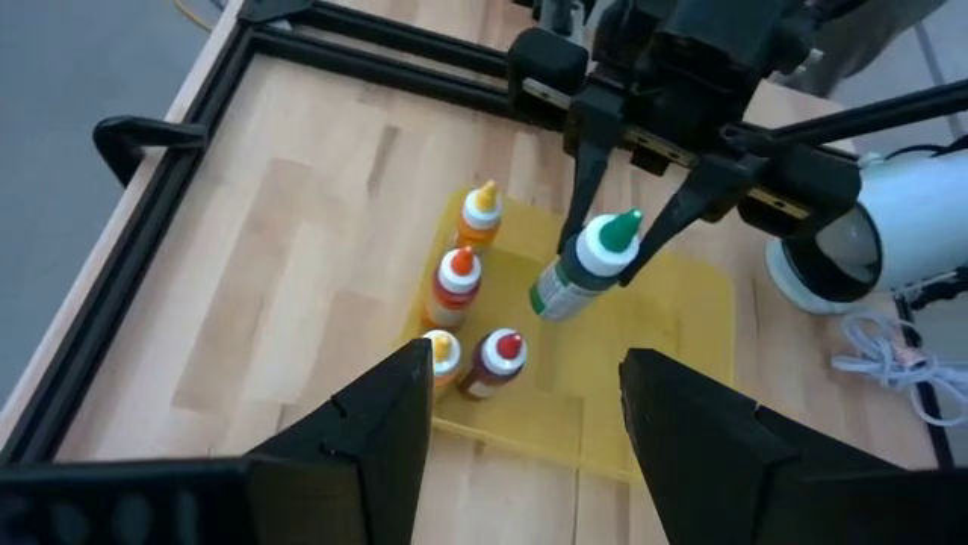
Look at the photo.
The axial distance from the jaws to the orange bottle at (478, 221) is 24.7 cm.
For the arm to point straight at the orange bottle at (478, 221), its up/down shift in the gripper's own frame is 2.7 cm down.
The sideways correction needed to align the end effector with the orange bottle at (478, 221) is 1.8 cm to the left.
